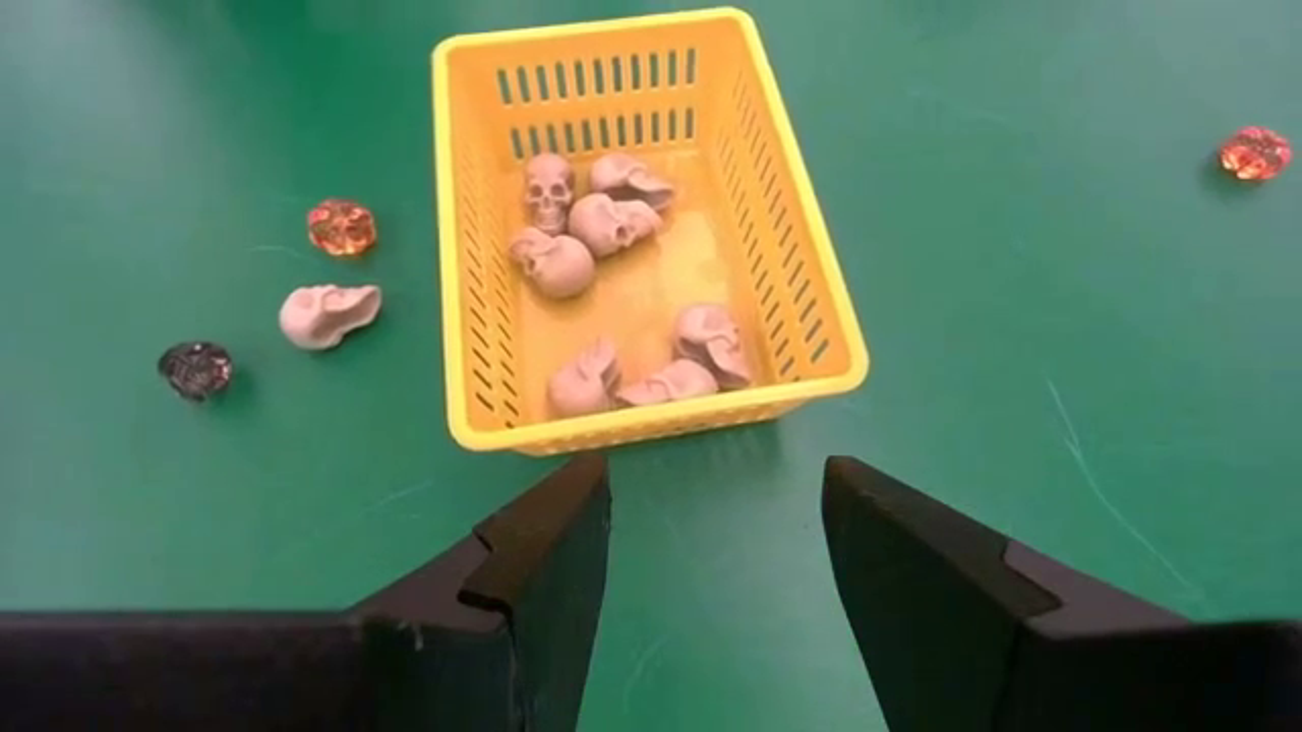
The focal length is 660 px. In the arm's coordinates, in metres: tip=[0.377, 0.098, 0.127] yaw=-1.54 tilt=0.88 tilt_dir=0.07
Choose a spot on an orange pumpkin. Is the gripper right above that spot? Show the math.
Orange pumpkin: at (342, 226)
Where the gripper would land: (707, 611)
Offset right in the image ≈ -0.135 m
Offset up in the image ≈ 0.134 m
Image right, in the arm's axes = (cos(yaw), sin(yaw)) = (cos(-1.54), sin(-1.54)) = (0.031, -1.000)
Image up, in the arm's axes = (-sin(yaw), cos(yaw)) = (1.000, 0.031)
Move = offset right · image right + offset up · image up = -0.135 · (0.031, -1.000) + 0.134 · (1.000, 0.031) = (0.130, 0.139) m
New position = tip + move = (0.377, 0.098) + (0.130, 0.139) = (0.507, 0.237) m
Distance to move = √(0.130² + 0.139²) = 0.190 m
Lined up (within 0.02 m)? 0.190 ≥ 0.02, so no
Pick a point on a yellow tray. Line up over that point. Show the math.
Yellow tray: at (802, 306)
Where the gripper would land: (707, 611)
Offset right in the image ≈ 0.032 m
Offset up in the image ≈ 0.081 m
Image right, in the arm's axes = (cos(yaw), sin(yaw)) = (cos(-1.54), sin(-1.54)) = (0.031, -1.000)
Image up, in the arm's axes = (-sin(yaw), cos(yaw)) = (1.000, 0.031)
Move = offset right · image right + offset up · image up = 0.032 · (0.031, -1.000) + 0.081 · (1.000, 0.031) = (0.082, -0.029) m
New position = tip + move = (0.377, 0.098) + (0.082, -0.029) = (0.459, 0.069) m
Distance to move = √(0.082² + (-0.029)²) = 0.087 m
Lined up before the move (within 0.02 m)? 0.087 ≥ 0.02, so no
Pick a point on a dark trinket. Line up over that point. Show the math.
Dark trinket: at (198, 367)
Where the gripper would land: (707, 611)
Offset right in the image ≈ -0.174 m
Offset up in the image ≈ 0.074 m
Image right, in the arm's axes = (cos(yaw), sin(yaw)) = (cos(-1.54), sin(-1.54)) = (0.031, -1.000)
Image up, in the arm's axes = (-sin(yaw), cos(yaw)) = (1.000, 0.031)
Move = offset right · image right + offset up · image up = -0.174 · (0.031, -1.000) + 0.074 · (1.000, 0.031) = (0.069, 0.176) m
New position = tip + move = (0.377, 0.098) + (0.069, 0.176) = (0.446, 0.274) m
Distance to move = √(0.069² + 0.176²) = 0.189 m
Lined up before the move (within 0.02 m)? 0.189 ≥ 0.02, so no
